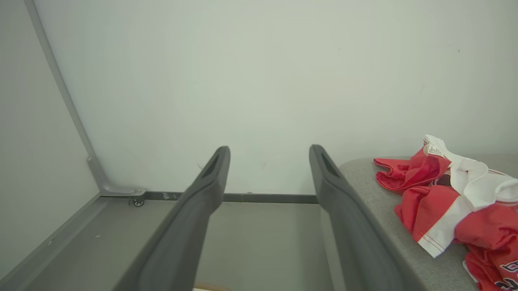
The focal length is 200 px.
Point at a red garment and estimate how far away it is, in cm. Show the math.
Position in the image: (412, 173)
Edges: (376, 179), (450, 162)
Size in pixels = sqrt((450 - 376)**2 + (179 - 162)**2) = 76 px
Actual size ~ 13.6 cm
Distance from the camera = focal length * actual size / size in pixels = 200 * 13.6 / 76 = 35.8 cm
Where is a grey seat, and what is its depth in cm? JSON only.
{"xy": [443, 275], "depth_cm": 26.0}
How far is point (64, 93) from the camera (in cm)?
78.9
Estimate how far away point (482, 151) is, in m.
0.683
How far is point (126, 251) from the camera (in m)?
0.752
